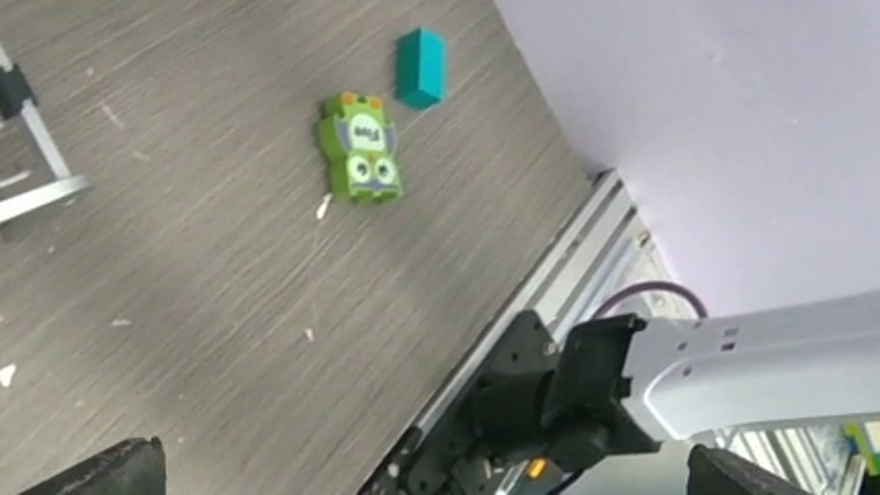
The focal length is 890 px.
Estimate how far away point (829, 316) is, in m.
0.462
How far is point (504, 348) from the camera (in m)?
0.677
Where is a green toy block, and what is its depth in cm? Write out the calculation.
Position in the image: (357, 133)
Opposite edges: (352, 94), (364, 201)
Size in the image = sqrt((364 - 352)**2 + (201 - 94)**2) = 108 px
Real size ~ 7.3 cm
Distance from the camera = focal length * real size / size in the image = 890 * 7.3 / 108 = 60.2 cm
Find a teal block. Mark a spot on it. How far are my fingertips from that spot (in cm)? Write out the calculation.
Where the fingertips would meet: pixel (423, 451), depth ~ 14.9 cm
Teal block: pixel (422, 43), depth ~ 63.9 cm
Forward = object depth - fingertip depth = 63.9 - 14.9 = 49.0 cm
Right of the fingertips ~ -0.8 cm
Down from the fingertips ~ -23.6 cm
Straight-line distance = sqrt(forward**2 + right**2 + down**2) = sqrt(49.0**2 + (-0.8)**2 + (-23.6)**2) = 54.4 cm
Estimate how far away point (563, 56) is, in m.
0.788
